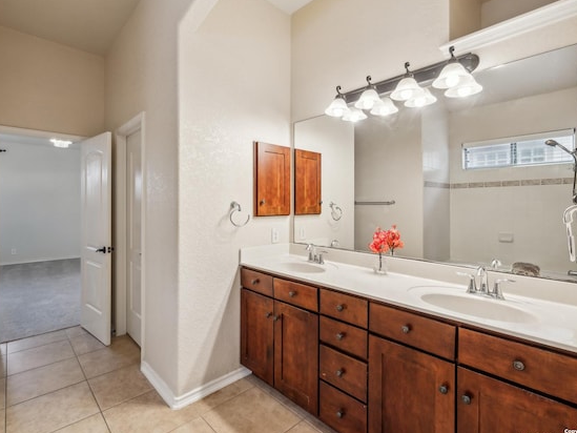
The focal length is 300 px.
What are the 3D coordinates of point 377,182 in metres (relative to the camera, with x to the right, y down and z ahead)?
(0.65, -0.25, 2.24)

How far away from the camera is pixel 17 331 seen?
297 cm

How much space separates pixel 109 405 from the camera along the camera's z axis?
194 cm

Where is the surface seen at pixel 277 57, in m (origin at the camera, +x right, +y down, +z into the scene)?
(-0.10, -1.38, 2.61)

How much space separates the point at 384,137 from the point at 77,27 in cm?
295

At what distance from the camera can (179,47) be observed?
1916 mm

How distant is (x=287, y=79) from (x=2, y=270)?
684 centimetres

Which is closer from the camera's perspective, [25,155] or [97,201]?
[97,201]

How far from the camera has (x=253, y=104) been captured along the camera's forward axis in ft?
7.89

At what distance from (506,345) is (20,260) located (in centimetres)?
861

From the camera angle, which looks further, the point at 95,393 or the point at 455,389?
the point at 95,393

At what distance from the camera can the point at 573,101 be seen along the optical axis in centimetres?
150

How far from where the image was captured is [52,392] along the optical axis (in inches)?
80.3

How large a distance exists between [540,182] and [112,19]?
3.42m

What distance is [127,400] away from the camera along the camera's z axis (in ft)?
6.53

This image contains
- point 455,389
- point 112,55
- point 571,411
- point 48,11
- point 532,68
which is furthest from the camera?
point 112,55

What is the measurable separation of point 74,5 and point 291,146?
2148 millimetres

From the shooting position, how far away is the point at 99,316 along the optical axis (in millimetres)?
2828

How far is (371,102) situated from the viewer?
6.78ft

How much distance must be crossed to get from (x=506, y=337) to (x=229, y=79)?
2.20 metres

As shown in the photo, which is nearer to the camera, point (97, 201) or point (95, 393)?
point (95, 393)

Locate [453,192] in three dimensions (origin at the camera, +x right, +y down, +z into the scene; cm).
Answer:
(99, -14, 186)

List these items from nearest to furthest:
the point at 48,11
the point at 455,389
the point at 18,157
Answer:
1. the point at 455,389
2. the point at 48,11
3. the point at 18,157
